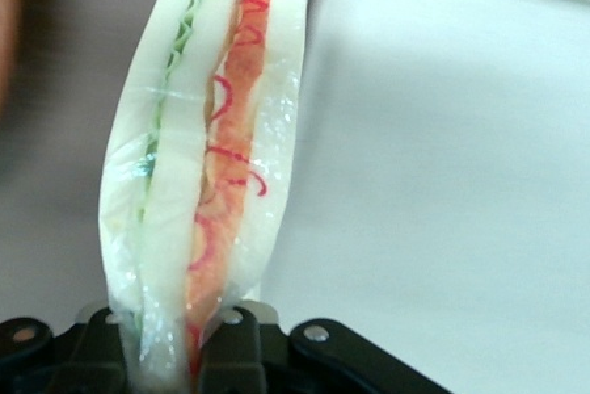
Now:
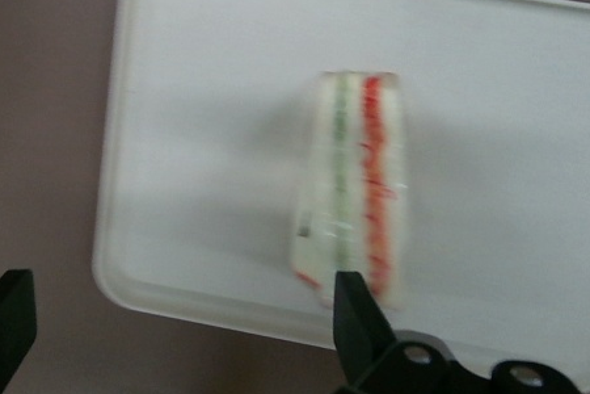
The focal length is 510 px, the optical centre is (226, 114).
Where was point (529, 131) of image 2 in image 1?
out of view
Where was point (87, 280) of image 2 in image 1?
hidden
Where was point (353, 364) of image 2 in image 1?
on the gripper
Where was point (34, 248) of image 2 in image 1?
hidden
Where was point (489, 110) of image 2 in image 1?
out of view
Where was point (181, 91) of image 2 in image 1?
[364, 142]
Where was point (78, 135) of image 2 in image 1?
hidden
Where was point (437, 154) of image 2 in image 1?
out of view
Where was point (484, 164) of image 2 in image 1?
out of view
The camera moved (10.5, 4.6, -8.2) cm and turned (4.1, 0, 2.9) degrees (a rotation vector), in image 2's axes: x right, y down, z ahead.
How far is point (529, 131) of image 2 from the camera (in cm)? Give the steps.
Match in image 1: out of view, so can't triangulate
Depth ≈ 32.8 cm
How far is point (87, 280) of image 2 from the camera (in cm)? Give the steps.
Match in image 1: hidden, so can't triangulate
Depth ≈ 39.1 cm
